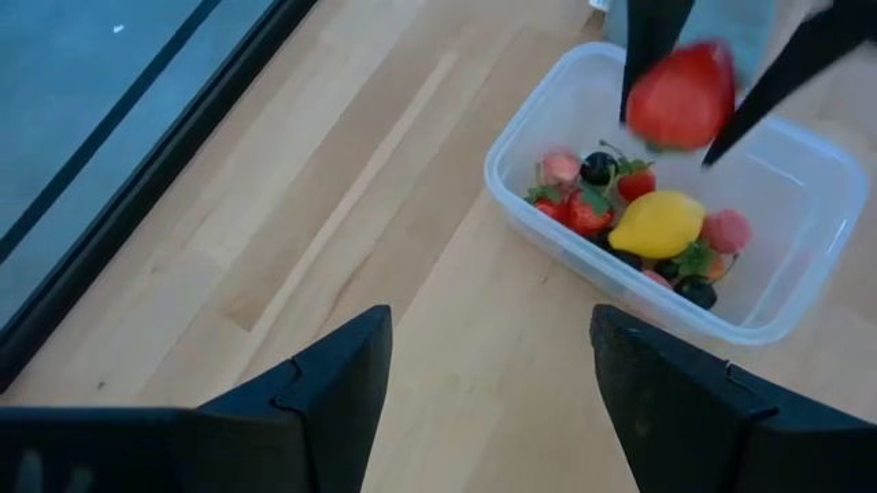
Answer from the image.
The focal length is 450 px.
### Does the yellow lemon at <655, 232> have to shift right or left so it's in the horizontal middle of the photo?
left

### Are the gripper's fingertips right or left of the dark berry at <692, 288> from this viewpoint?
left

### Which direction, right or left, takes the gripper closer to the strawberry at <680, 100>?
right

